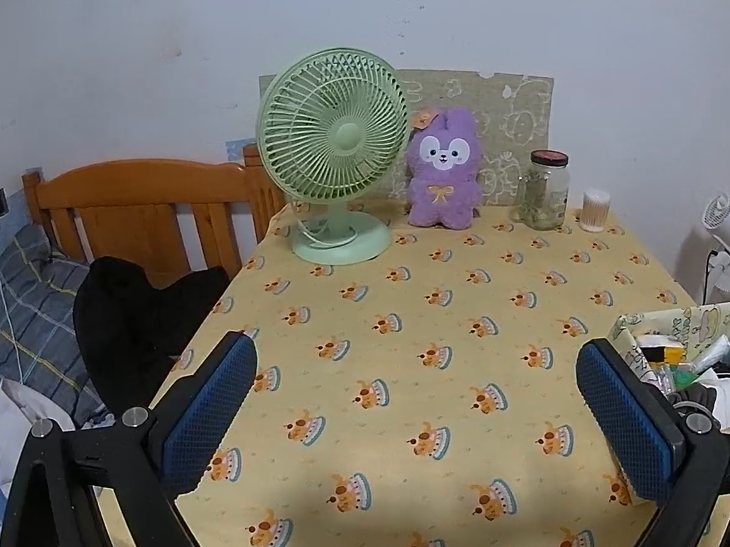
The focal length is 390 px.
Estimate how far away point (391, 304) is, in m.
0.50
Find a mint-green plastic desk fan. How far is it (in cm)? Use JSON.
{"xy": [332, 157], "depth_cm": 48.3}
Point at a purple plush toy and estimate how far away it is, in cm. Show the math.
Pixel: (444, 170)
Opposite edges: (444, 109), (444, 227)
Size in the image = 227 - 109 = 118 px
Actual size ≈ 22.6 cm
Depth = focal length * actual size / size in the image = 390 * 22.6 / 118 = 74.7 cm
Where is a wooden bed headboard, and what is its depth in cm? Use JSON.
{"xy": [147, 212], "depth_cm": 79.9}
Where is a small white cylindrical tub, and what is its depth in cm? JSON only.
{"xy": [594, 209], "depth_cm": 69.0}
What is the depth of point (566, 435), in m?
0.30
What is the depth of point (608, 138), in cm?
74.6
